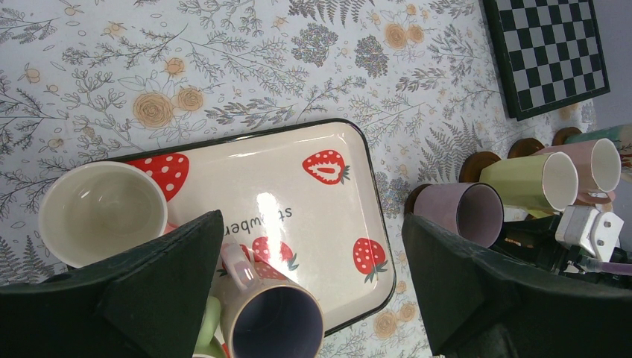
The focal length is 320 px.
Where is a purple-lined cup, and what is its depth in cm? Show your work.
Location: (442, 205)
Endpoints: (426, 187), (501, 224)
Span in the image = √((501 - 426)² + (224 - 187)²) = 84 px
Physical span ≈ 10.9 cm
Distance = focal length · physical span / span in the image = 320 · 10.9 / 84 = 41.5 cm
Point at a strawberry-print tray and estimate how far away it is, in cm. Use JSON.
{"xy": [284, 178], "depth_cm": 40.3}
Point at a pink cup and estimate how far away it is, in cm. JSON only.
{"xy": [593, 154], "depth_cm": 48.0}
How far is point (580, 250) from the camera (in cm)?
31.4
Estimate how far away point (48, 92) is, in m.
0.31
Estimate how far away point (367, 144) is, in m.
0.44
